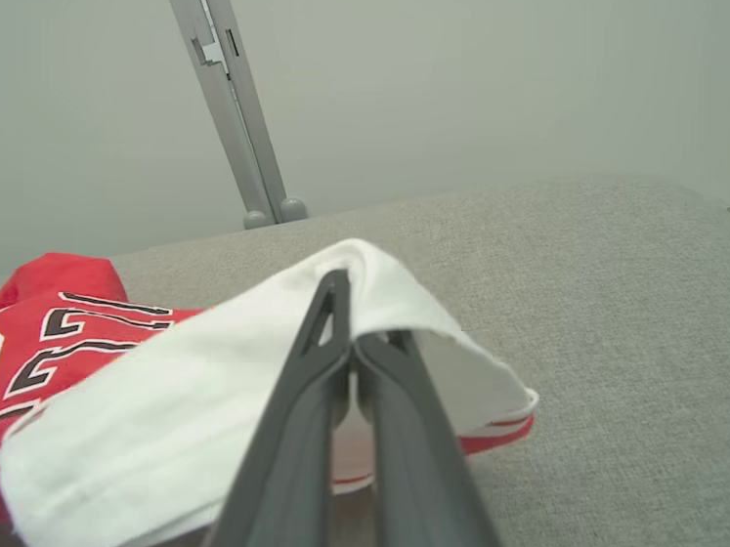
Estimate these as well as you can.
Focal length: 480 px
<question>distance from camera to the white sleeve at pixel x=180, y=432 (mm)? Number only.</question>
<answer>109</answer>
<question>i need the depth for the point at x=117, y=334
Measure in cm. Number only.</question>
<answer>22.7</answer>
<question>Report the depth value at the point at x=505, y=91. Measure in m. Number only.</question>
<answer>0.675</answer>
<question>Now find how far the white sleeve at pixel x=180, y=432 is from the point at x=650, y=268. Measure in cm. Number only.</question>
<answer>30.5</answer>
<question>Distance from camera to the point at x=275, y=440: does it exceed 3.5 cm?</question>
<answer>Yes</answer>
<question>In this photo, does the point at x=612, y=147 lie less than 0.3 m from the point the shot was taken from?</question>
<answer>No</answer>
